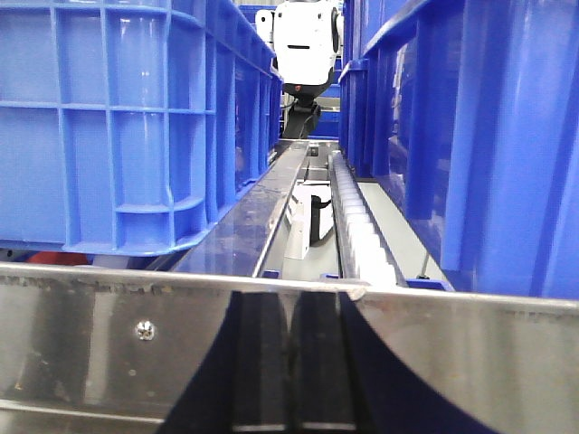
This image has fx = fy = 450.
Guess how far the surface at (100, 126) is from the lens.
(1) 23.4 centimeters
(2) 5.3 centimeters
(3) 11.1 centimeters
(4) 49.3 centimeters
(1)
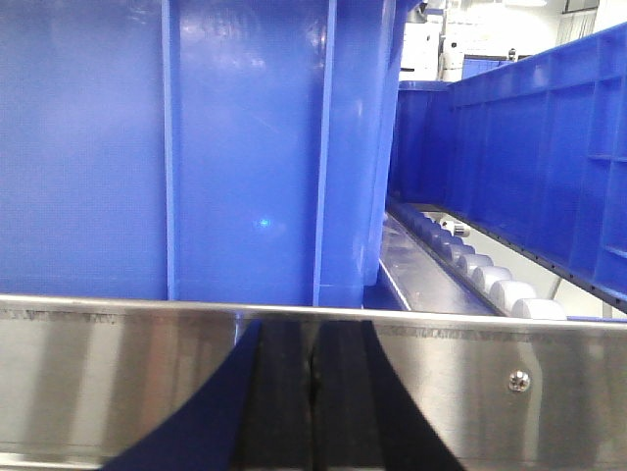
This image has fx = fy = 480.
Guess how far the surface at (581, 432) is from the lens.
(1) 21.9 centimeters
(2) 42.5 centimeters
(1)
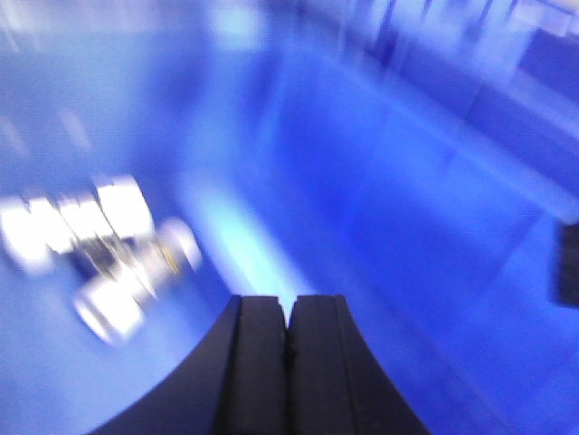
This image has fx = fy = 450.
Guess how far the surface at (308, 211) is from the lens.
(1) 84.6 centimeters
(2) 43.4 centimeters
(2)
